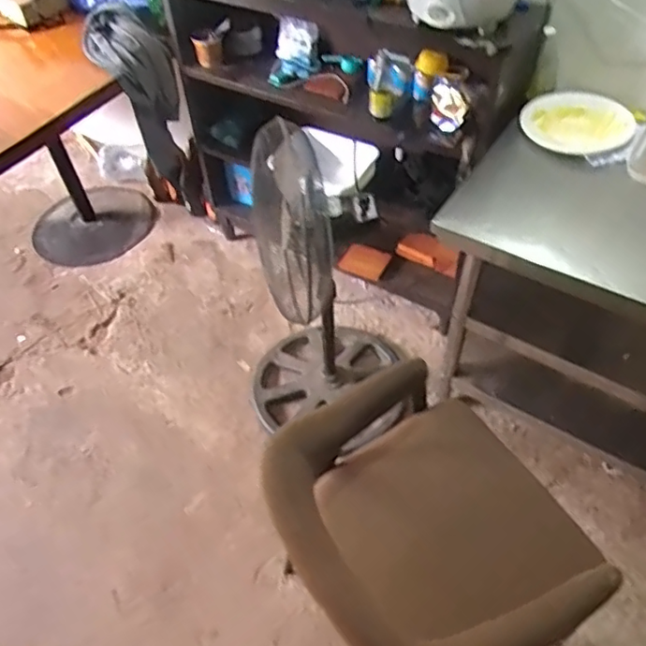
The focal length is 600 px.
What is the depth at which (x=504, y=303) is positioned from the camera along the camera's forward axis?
6.287ft

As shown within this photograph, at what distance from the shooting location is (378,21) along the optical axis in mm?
1483

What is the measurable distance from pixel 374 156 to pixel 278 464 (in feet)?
3.811

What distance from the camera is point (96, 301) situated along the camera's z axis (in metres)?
2.312

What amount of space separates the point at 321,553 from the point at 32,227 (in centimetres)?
212.9

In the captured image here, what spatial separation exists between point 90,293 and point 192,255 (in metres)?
0.448

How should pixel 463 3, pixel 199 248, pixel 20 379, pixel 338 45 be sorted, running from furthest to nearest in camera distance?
pixel 199 248
pixel 20 379
pixel 338 45
pixel 463 3

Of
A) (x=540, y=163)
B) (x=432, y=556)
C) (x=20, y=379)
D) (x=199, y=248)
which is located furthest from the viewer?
(x=199, y=248)

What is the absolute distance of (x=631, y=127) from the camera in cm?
145.1

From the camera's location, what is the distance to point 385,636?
860 mm

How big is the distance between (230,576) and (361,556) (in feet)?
1.993

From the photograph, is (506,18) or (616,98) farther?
(616,98)

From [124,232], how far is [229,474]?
1.425 m

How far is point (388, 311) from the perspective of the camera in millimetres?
2197

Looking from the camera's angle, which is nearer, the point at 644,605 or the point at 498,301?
the point at 644,605

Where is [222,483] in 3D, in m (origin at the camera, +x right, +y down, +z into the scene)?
(-0.294, 0.470, 1.763)

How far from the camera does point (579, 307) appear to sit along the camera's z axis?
1875 millimetres

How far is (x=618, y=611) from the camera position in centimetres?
147.1

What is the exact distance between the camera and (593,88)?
152.3cm

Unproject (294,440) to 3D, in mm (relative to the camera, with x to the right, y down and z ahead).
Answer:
(-48, 198, 1016)

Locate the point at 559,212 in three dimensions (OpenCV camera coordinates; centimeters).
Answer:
(54.3, -25.3, 138.3)

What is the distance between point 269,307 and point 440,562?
1.366m
